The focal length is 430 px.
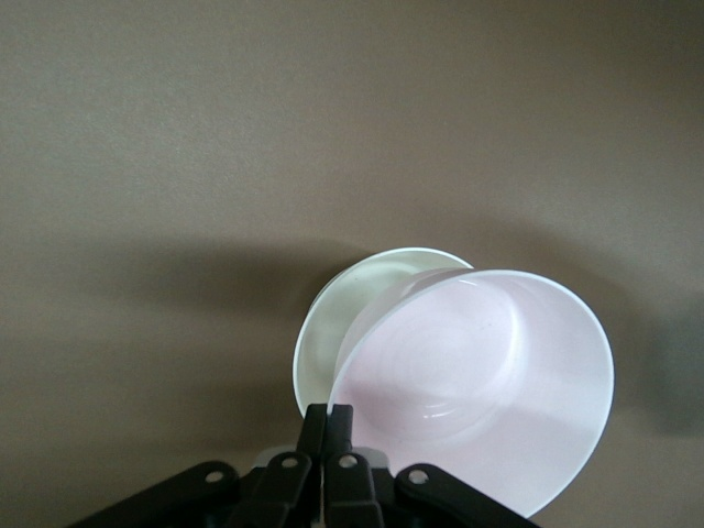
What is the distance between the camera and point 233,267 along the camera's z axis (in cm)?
23.5

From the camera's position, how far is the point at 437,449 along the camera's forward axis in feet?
0.650

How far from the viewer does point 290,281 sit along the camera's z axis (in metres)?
0.246

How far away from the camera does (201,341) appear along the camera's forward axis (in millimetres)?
236

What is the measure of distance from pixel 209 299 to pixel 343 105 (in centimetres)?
13.1

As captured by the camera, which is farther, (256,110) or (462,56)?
(462,56)

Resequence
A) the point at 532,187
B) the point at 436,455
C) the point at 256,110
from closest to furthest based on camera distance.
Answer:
the point at 436,455, the point at 256,110, the point at 532,187

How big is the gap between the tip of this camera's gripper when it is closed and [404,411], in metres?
0.050

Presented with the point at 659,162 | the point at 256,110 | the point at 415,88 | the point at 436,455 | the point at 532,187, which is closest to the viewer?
the point at 436,455

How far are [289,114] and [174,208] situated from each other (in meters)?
0.079

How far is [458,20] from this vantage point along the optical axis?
0.817 ft

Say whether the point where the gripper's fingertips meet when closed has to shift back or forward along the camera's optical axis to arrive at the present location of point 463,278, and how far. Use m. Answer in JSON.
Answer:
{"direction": "back", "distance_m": 0.019}

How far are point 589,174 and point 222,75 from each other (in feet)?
0.802

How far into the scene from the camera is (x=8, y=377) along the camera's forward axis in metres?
0.211

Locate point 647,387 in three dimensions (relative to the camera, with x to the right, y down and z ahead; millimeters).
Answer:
(238, 97, 344)

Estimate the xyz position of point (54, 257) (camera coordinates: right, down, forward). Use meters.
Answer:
(-0.149, -0.005, 0.209)

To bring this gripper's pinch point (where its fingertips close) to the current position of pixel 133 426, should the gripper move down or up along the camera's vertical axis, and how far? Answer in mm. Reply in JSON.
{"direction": "down", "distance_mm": 24}

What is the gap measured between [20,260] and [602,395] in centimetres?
26.9

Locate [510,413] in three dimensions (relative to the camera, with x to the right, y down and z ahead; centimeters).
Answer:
(7.2, 6.7, 19.6)

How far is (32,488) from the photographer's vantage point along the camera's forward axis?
0.731 ft

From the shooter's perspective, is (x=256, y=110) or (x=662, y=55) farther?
(x=662, y=55)

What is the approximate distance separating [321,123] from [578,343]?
0.552 feet

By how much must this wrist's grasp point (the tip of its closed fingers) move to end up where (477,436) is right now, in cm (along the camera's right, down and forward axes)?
(6.8, 1.6, 3.4)

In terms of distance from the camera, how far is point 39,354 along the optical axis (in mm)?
214

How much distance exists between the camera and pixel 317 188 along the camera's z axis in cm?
24.1

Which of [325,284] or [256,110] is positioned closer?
[256,110]

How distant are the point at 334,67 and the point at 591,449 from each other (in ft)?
0.725
